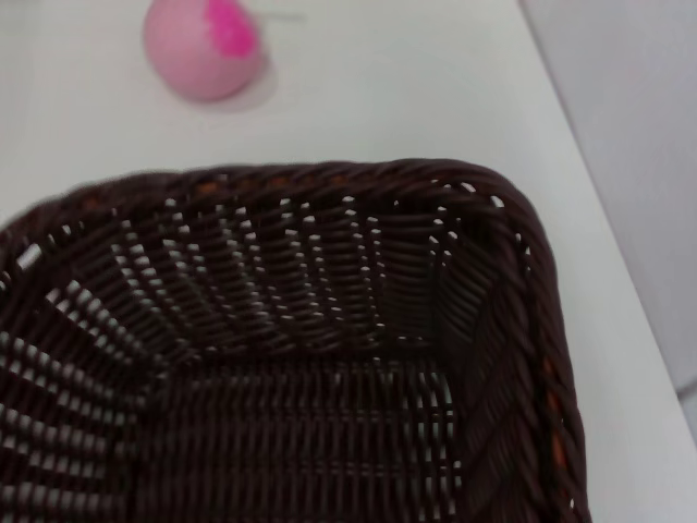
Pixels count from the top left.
the spot at pixel x=233, y=336 z distance from camera: 32 centimetres
range the spot at pixel x=273, y=335 to the spot at pixel x=298, y=460: 6 centimetres
basket (x, y): x=306, y=372
